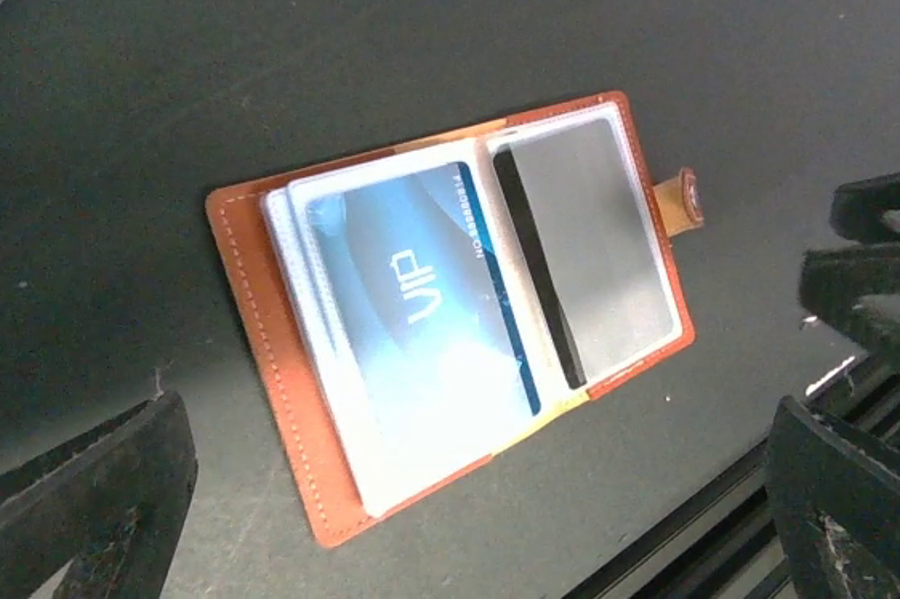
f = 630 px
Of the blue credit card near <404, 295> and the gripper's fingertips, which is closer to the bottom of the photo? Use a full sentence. The gripper's fingertips are closer to the bottom edge than the blue credit card near <404, 295>.
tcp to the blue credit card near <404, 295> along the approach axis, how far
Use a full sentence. Depth-wise, along the approach, the blue credit card near <404, 295> lies in front of the fingers by 8.3cm.
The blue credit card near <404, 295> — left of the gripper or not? yes
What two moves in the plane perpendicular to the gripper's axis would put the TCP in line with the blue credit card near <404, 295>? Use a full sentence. The in-plane displacement from the gripper axis to the blue credit card near <404, 295> amounts to 2.3cm left and 2.8cm down.
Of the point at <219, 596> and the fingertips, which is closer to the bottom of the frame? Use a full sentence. The point at <219, 596> is nearer the bottom of the frame than the fingertips.
